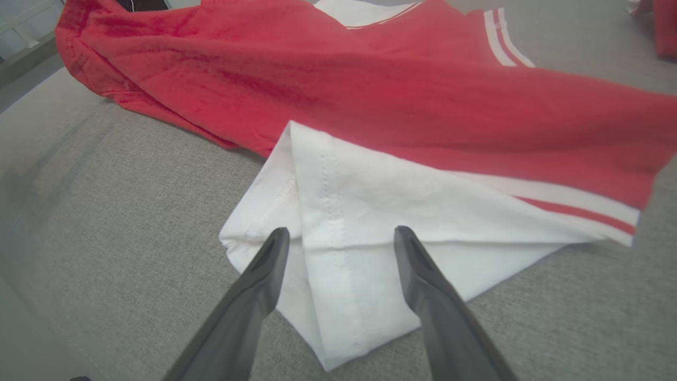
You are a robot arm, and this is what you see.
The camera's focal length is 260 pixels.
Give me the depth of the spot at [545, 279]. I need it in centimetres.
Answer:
10.5 cm
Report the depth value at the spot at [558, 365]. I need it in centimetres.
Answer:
9.1 cm
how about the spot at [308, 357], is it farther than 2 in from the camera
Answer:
yes
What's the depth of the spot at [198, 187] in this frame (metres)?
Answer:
0.178 m
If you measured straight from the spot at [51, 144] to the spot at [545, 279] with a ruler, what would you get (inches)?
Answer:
17.0 in
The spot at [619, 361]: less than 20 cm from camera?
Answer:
yes
